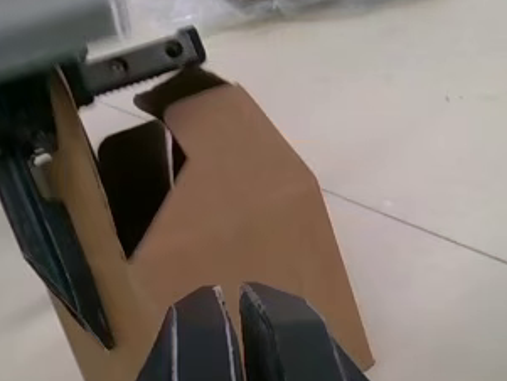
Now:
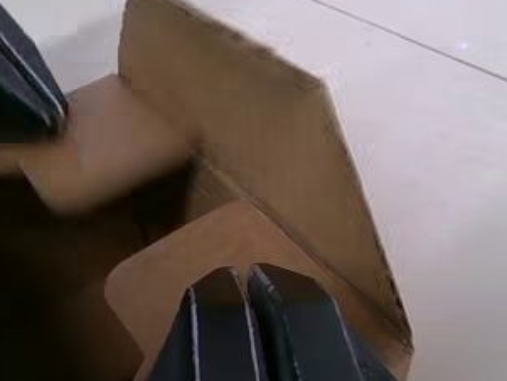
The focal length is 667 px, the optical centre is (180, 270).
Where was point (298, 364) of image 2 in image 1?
on the gripper
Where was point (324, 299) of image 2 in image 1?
on the gripper
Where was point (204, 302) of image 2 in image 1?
on the gripper
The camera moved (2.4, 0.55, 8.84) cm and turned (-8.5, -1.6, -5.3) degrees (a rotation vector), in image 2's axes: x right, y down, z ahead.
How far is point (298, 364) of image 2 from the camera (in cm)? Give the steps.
In image 1: it moves with the camera, so can't triangulate
Estimated depth ≈ 6.8 cm
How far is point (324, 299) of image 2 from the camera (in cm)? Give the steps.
In image 1: it moves with the camera, so can't triangulate
Estimated depth ≈ 8.0 cm
